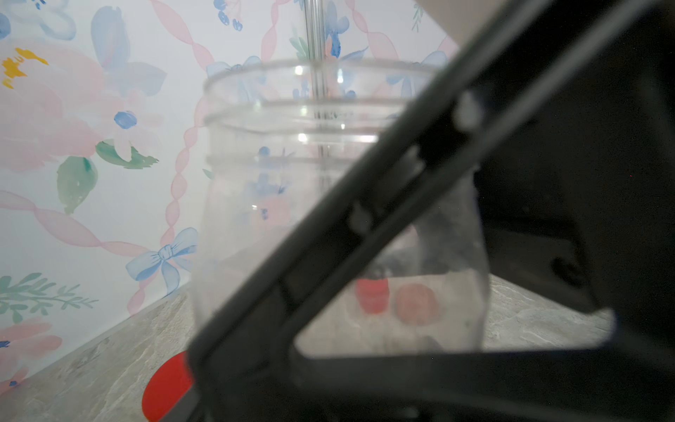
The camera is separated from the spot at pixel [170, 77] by 0.447 metres.
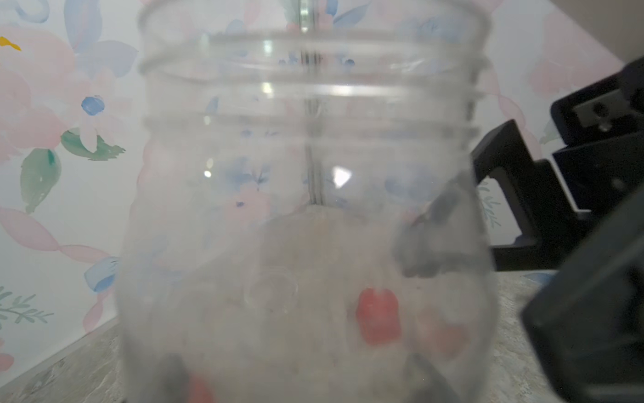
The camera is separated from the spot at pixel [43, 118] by 0.395 metres.
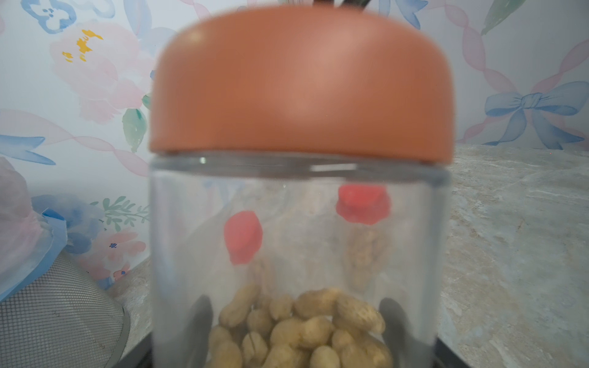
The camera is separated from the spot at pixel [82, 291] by 0.294 metres.
